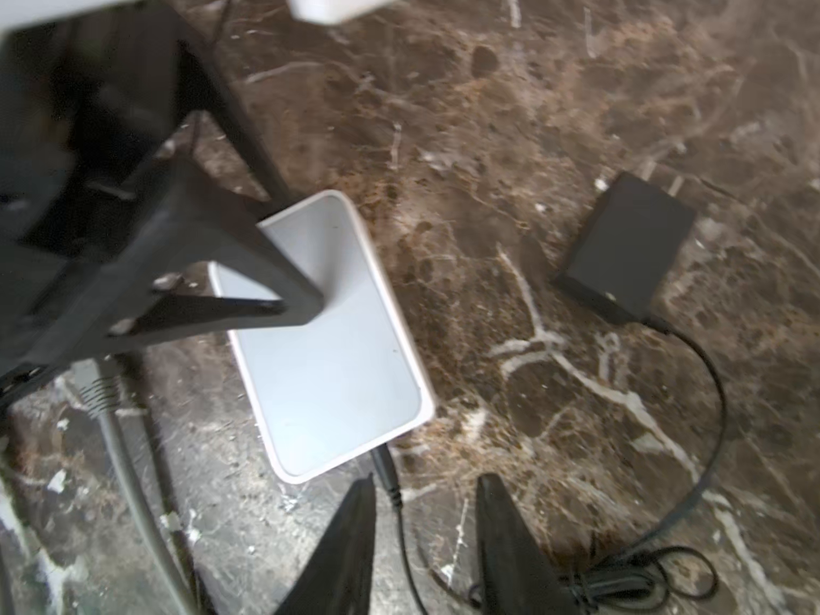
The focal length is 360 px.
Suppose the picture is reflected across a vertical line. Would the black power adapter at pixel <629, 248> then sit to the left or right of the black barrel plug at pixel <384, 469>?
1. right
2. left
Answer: 2.
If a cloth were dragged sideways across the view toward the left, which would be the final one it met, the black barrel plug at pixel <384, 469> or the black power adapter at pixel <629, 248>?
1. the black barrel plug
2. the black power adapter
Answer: 1.
